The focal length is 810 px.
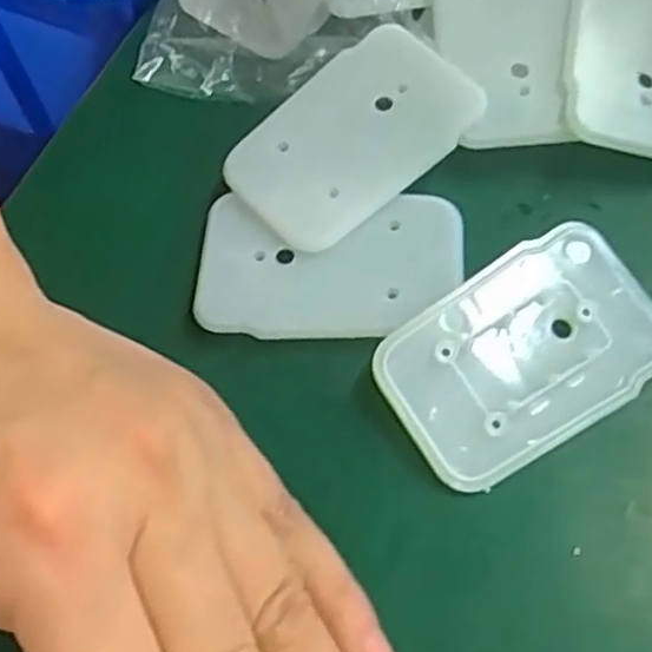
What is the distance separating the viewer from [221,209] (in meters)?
0.22

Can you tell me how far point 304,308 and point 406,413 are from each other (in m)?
0.04

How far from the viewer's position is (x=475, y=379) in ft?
0.64

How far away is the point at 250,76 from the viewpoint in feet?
0.81

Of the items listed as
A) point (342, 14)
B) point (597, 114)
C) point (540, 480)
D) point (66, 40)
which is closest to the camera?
point (540, 480)

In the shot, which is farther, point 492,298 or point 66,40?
point 66,40

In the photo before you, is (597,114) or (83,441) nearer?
(83,441)

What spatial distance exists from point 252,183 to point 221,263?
0.078 feet

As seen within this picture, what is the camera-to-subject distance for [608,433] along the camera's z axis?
191 millimetres

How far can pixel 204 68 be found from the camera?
24.9 cm

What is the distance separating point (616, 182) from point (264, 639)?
0.15m

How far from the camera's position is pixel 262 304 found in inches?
8.15

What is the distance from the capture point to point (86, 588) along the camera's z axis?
133mm

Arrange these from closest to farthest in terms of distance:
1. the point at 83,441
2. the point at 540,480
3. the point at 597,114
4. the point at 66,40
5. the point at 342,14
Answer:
the point at 83,441 → the point at 540,480 → the point at 597,114 → the point at 342,14 → the point at 66,40

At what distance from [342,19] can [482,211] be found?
0.232ft

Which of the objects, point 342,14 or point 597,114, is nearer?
point 597,114

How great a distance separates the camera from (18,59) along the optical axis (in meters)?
0.33

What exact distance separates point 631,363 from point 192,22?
16.7 cm

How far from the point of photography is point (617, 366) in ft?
0.64

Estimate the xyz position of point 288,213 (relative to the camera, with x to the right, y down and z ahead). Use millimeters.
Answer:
(-10, -30, 216)

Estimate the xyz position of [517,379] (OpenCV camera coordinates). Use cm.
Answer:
(4.6, 1.3, 19.6)

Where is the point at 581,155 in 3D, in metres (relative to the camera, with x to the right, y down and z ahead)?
(0.069, -0.046, 0.217)
